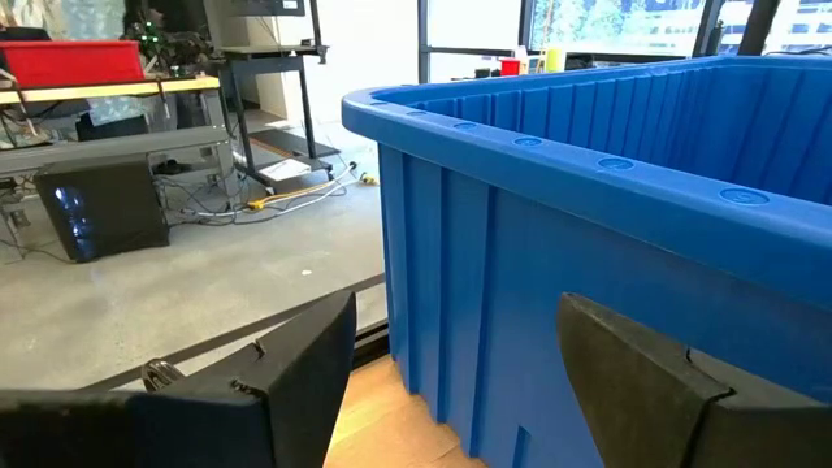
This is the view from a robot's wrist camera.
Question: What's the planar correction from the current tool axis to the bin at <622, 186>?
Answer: Right: 4.0 cm and up: 3.2 cm

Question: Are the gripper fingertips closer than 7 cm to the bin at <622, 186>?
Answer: Yes

